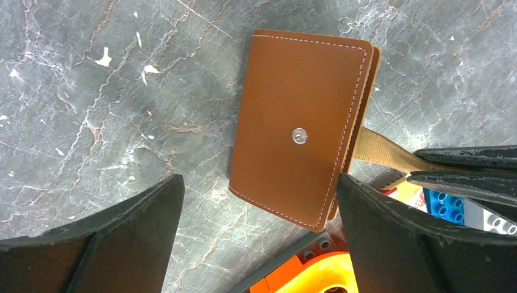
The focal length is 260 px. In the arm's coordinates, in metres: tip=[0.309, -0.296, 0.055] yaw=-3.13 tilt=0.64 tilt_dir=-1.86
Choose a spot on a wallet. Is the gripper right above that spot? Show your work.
Wallet: at (302, 137)
Spot straight below the gripper: (254, 170)
Error right in the image ≈ 0.024 m
Error up in the image ≈ 0.025 m
Image right, in the arm's axes = (cos(yaw), sin(yaw)) = (cos(-3.13), sin(-3.13)) = (-1.000, -0.012)
Image up, in the arm's axes = (-sin(yaw), cos(yaw)) = (0.012, -1.000)
Move = error right · image right + error up · image up = 0.024 · (-1.000, -0.012) + 0.025 · (0.012, -1.000) = (-0.024, -0.025) m
New position = tip + move = (0.309, -0.296) + (-0.024, -0.025) = (0.285, -0.321) m
Distance to move = √((-0.024)² + (-0.025)²) = 0.035 m
Lined up (within 0.02 m)? 0.035 ≥ 0.02, so no
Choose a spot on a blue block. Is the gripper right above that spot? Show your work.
Blue block: at (444, 204)
Spot straight below the gripper: (254, 170)
Error right in the image ≈ 0.173 m
Error up in the image ≈ -0.053 m
Image right, in the arm's axes = (cos(yaw), sin(yaw)) = (cos(-3.13), sin(-3.13)) = (-1.000, -0.012)
Image up, in the arm's axes = (-sin(yaw), cos(yaw)) = (0.012, -1.000)
Move = error right · image right + error up · image up = 0.173 · (-1.000, -0.012) + (-0.053) · (0.012, -1.000) = (-0.174, 0.051) m
New position = tip + move = (0.309, -0.296) + (-0.174, 0.051) = (0.135, -0.245) m
Distance to move = √((-0.174)² + 0.051²) = 0.181 m
Lined up (within 0.02 m)? 0.181 ≥ 0.02, so no
